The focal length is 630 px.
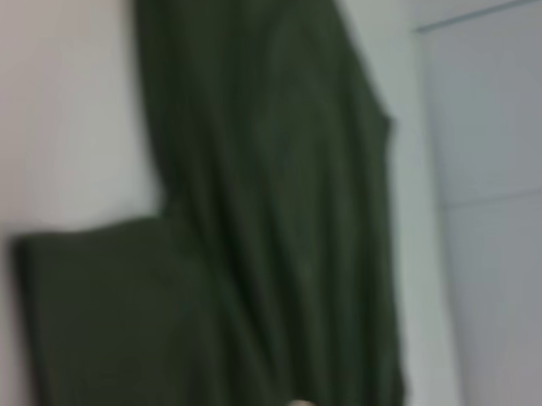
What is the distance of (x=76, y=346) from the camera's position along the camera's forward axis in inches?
8.66

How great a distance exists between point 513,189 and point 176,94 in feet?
2.797

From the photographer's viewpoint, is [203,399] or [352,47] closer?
[203,399]

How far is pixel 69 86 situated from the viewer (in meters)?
0.248

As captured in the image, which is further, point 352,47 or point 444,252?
point 444,252

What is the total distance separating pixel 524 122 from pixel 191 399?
97.8 centimetres

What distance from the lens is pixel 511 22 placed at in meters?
1.180

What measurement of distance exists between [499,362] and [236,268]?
72.8 cm

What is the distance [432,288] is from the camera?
954 millimetres

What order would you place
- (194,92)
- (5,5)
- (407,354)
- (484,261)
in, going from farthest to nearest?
(484,261), (407,354), (194,92), (5,5)

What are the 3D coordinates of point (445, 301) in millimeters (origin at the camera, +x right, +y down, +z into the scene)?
(281, 159, 1009)

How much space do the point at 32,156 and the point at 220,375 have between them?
124 millimetres

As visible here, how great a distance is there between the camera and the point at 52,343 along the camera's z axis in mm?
210

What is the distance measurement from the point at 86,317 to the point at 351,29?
1.976ft

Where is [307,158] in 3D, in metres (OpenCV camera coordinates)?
(0.029, -0.035, 0.502)

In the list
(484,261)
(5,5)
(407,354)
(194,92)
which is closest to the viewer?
(5,5)

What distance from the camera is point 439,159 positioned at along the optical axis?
3.701ft

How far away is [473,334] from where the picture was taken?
96.8cm

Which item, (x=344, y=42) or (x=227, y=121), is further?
(x=344, y=42)

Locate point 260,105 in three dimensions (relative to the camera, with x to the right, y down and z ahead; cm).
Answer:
(-0.7, -6.6, 42.8)

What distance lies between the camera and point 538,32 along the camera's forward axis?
1148 millimetres

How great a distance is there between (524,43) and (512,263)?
0.423 m

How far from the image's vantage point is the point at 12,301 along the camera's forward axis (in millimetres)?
199
